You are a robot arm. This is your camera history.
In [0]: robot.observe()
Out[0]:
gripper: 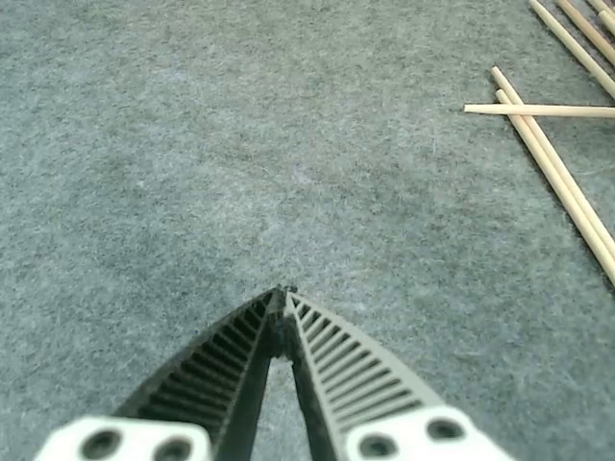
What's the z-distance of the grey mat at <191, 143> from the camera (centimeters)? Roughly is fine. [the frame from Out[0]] Roughly 26 centimeters from the viewpoint.
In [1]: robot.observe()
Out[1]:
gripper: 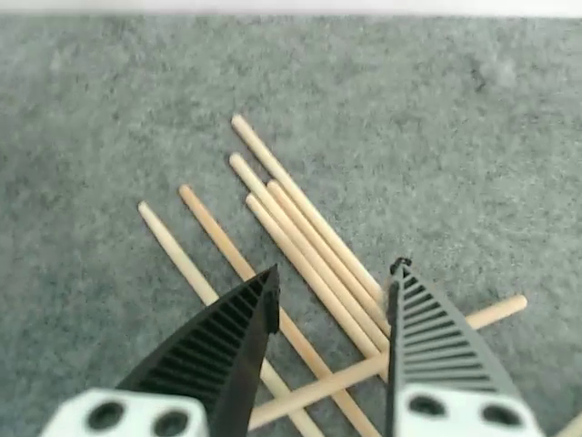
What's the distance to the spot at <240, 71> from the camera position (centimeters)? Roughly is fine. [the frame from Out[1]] The spot at <240, 71> sits about 22 centimeters away.
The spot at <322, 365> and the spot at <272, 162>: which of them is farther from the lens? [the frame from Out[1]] The spot at <272, 162>.
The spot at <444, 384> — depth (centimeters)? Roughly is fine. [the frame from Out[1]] 8 centimeters from the camera.
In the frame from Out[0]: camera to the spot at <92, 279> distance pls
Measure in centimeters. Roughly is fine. Around 22 centimeters.
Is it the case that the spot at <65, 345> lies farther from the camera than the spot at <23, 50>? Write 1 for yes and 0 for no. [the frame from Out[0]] 0
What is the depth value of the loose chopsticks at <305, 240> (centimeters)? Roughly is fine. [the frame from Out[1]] The depth is 18 centimeters.
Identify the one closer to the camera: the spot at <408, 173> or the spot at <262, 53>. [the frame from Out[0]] It's the spot at <408, 173>.
